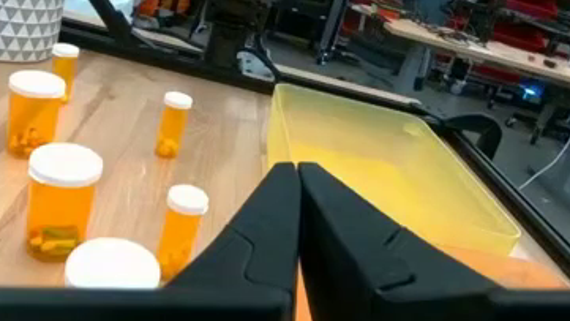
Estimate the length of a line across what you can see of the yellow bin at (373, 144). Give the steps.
Actual span ≈ 25.7 cm
Edges: (273, 106), (516, 225)
Apparent span = √((516 − 273)² + (225 − 106)²) = 271 px
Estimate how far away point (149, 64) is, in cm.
74.7
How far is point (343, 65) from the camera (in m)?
4.109
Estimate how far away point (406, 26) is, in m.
2.618
